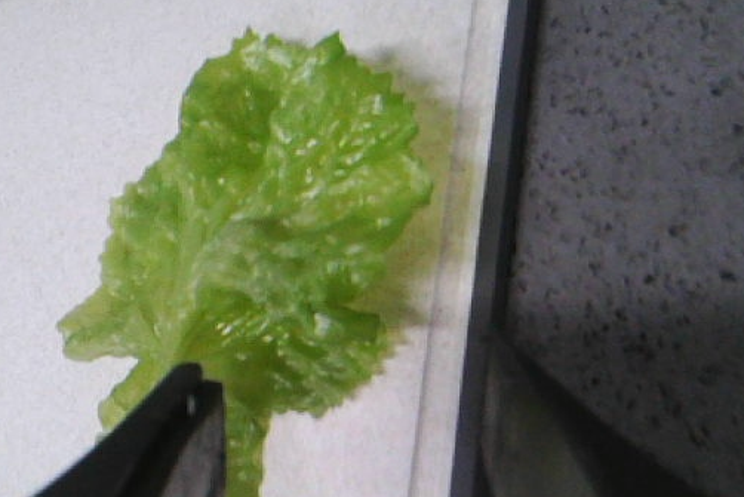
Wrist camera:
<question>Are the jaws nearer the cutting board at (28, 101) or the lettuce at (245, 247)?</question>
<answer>lettuce</answer>
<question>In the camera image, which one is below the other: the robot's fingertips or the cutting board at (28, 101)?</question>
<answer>the robot's fingertips</answer>
